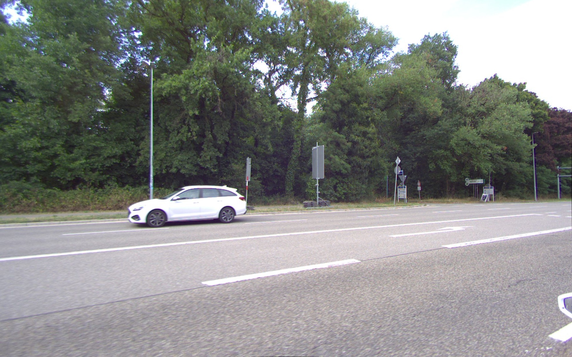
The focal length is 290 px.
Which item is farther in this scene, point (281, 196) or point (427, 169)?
point (427, 169)

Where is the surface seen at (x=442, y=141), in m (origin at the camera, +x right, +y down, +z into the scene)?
(17.87, -4.39, 33.97)

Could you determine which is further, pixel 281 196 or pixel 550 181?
pixel 550 181

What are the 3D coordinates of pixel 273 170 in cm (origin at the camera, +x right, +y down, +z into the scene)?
(-132, -92, 2626)

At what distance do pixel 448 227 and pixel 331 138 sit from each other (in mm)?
15275

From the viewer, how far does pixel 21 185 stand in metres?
15.7

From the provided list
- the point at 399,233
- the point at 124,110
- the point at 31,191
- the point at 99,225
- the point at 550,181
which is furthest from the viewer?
the point at 550,181

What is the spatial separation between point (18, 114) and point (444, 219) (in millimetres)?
23275

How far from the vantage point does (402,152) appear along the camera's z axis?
125 feet

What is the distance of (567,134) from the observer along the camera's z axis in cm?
4534

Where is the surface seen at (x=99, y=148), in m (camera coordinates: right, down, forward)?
(-11.85, -1.94, 18.48)

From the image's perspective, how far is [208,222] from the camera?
1153cm

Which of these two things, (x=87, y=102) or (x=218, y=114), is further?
(x=218, y=114)

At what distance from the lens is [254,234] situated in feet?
28.2

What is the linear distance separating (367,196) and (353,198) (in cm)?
246

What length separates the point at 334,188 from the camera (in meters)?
27.8

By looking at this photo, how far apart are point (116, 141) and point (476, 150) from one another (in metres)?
40.1

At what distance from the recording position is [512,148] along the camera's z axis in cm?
3438

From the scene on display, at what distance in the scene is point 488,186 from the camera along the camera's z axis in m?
36.4

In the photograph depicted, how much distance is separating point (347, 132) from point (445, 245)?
775 inches

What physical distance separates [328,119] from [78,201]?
19561 millimetres

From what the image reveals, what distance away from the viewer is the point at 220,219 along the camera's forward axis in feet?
41.5

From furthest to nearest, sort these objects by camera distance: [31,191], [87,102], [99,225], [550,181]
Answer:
[550,181]
[87,102]
[31,191]
[99,225]
